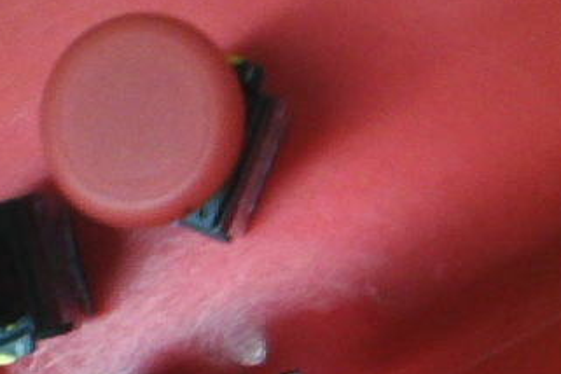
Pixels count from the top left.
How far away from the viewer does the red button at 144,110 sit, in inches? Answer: Approximately 6.2 inches.
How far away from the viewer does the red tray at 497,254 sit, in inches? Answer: Approximately 8.5 inches.
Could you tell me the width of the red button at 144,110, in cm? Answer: It measures about 3.7 centimeters.
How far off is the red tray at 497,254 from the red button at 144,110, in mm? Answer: About 106 millimeters apart.
